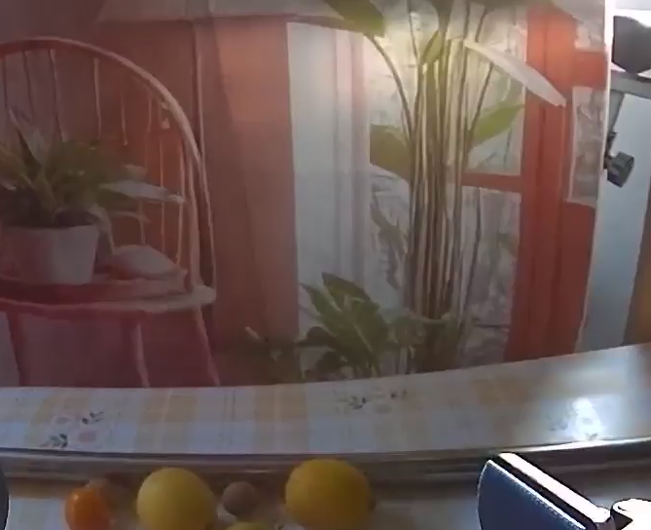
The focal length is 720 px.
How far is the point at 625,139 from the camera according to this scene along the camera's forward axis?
108.5 centimetres

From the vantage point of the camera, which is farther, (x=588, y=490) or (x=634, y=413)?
(x=634, y=413)

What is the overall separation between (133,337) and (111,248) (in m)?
0.14

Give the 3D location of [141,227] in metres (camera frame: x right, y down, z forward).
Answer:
(-0.238, -0.050, 0.934)

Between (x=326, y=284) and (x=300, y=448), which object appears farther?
(x=326, y=284)

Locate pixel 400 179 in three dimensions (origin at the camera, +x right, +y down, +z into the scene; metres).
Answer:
(0.093, -0.104, 0.895)

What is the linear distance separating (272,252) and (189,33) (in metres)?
0.30

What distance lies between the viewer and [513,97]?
84.5 cm

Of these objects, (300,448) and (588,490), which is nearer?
(588,490)

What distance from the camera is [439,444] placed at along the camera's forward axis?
619 mm

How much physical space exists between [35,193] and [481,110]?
0.58 meters

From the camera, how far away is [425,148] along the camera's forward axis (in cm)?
87.8

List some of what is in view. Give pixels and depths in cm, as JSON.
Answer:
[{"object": "checked tablecloth", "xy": [472, 419], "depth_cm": 65.1}]

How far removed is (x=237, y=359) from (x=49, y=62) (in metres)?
0.48

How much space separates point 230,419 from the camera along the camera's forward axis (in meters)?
0.66

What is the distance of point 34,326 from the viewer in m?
1.00

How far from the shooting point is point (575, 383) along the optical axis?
2.286 ft

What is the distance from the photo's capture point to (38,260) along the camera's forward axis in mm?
957
